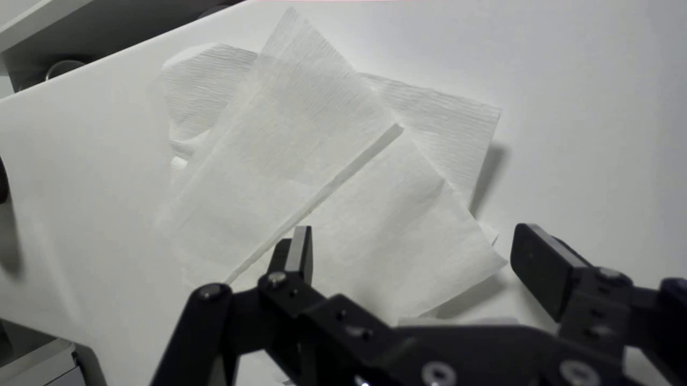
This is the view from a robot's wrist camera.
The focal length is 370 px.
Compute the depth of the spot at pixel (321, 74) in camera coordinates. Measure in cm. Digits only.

20.0

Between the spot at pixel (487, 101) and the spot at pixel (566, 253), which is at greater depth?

spot at pixel (487, 101)

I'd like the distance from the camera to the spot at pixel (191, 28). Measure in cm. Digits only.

23.8

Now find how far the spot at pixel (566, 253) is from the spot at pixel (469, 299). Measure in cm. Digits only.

7.6

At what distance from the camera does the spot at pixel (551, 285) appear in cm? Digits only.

12.9

